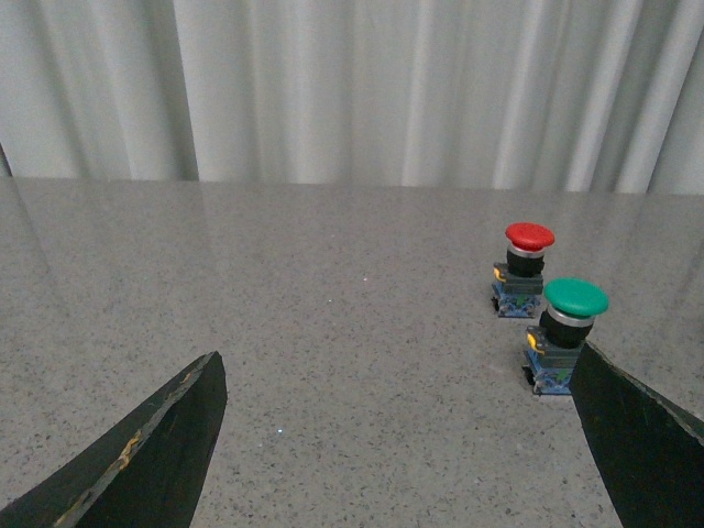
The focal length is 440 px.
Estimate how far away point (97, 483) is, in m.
0.062
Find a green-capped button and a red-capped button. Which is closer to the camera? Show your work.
Green-capped button: at (575, 297), depth ~ 27.1 cm
Red-capped button: at (529, 237), depth ~ 35.0 cm
Depths: 27.1 < 35.0
Answer: green-capped button
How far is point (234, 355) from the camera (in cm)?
33.1
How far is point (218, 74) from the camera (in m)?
0.607
